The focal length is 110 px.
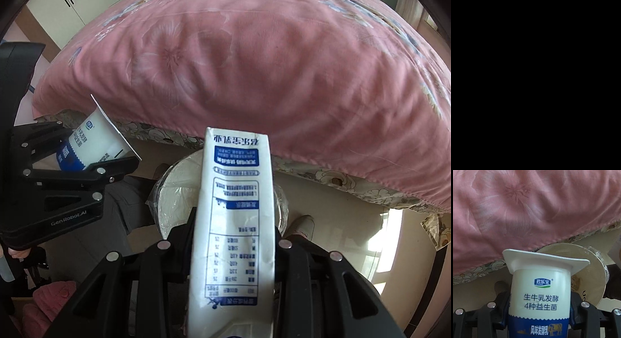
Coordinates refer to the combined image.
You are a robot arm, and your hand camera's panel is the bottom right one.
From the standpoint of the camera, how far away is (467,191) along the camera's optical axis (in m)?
0.117

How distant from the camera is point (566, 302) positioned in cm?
6.8

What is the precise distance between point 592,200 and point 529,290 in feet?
0.583

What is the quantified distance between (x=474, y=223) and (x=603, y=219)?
0.247 metres

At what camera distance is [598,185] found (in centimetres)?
14.0

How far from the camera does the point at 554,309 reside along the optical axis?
6.2 cm

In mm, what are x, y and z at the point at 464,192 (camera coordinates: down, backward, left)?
(-87, -116, 103)

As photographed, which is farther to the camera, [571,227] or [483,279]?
[483,279]

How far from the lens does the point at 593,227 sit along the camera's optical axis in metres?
0.228

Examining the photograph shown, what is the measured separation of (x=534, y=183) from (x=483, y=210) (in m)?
0.077

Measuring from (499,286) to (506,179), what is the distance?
1.762 ft

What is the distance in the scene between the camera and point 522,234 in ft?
0.605

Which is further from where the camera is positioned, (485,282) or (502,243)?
(485,282)

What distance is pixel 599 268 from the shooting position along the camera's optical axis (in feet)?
1.035

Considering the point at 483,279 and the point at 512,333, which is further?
the point at 483,279

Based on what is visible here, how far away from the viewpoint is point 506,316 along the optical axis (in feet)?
0.224

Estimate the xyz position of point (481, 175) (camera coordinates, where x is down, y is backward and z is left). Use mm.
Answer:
(-111, -115, 78)
